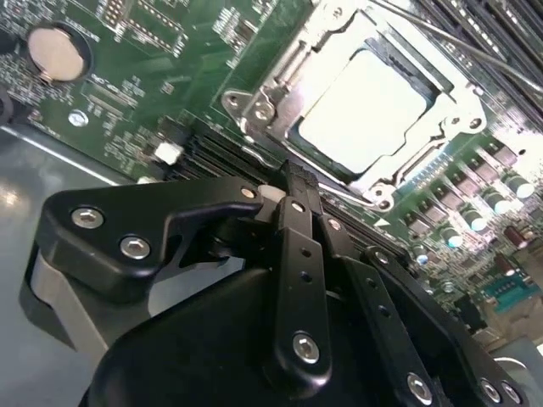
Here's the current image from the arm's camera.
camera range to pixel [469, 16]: 12.7 cm
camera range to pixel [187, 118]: 15.1 cm
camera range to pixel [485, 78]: 14.2 cm
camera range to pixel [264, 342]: 6.7 cm
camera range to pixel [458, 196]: 17.1 cm
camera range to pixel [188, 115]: 15.1 cm
